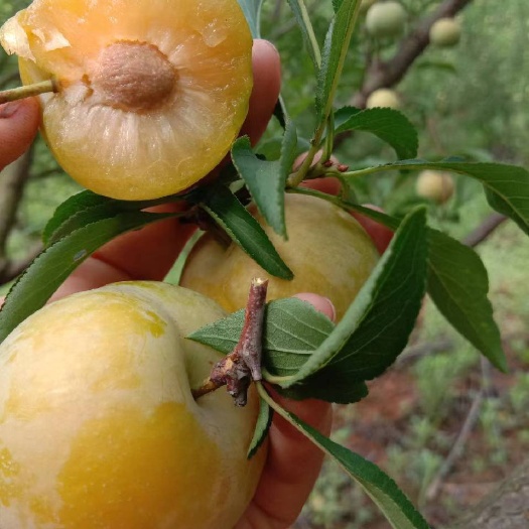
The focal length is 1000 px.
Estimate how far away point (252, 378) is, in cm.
21.2
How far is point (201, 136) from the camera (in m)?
0.239
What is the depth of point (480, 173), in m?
0.244
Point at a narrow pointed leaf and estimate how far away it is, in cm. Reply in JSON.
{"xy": [455, 287], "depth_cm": 26.6}
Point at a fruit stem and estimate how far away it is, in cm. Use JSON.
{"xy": [242, 352], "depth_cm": 21.1}
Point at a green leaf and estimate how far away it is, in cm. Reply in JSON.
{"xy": [352, 339], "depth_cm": 19.2}
